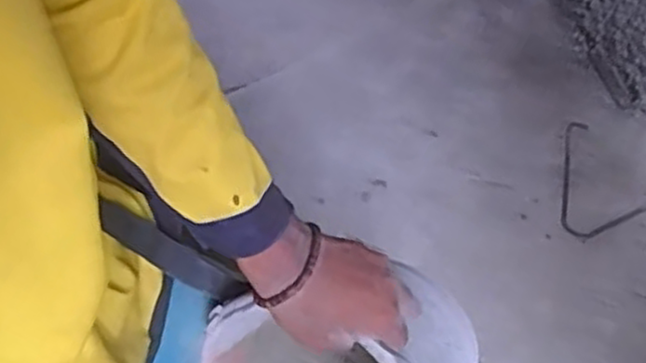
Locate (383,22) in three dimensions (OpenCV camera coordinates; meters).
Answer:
(0.124, -0.325, 1.490)

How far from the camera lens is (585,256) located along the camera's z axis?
130.3cm

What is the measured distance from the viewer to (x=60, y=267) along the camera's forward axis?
35.6 centimetres

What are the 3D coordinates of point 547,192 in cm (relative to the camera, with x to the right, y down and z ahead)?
(42.0, 2.0, 134.2)

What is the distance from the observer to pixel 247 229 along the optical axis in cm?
43.9

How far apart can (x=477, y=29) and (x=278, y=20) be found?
0.405m

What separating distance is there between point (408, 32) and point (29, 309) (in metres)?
1.220

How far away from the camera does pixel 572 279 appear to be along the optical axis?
128.7 cm

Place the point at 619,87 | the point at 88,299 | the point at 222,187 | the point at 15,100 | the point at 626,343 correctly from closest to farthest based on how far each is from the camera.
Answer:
the point at 15,100
the point at 88,299
the point at 222,187
the point at 626,343
the point at 619,87

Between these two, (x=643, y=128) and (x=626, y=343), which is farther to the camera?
(x=643, y=128)

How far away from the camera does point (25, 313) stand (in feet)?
1.167

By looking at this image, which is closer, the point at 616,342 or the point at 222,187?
the point at 222,187

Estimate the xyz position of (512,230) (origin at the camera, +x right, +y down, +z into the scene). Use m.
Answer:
(0.347, 0.089, 1.317)

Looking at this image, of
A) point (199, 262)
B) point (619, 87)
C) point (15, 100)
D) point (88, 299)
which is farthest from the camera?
point (619, 87)

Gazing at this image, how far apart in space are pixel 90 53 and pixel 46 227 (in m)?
0.097

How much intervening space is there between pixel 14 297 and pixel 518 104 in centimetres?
119.4

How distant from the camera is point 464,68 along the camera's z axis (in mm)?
1438

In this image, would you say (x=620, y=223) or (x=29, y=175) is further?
(x=620, y=223)

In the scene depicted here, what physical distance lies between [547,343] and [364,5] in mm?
763

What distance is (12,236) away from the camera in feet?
1.094

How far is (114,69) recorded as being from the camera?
39.0 centimetres

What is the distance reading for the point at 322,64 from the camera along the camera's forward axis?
4.749 feet

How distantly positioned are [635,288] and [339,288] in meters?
0.993
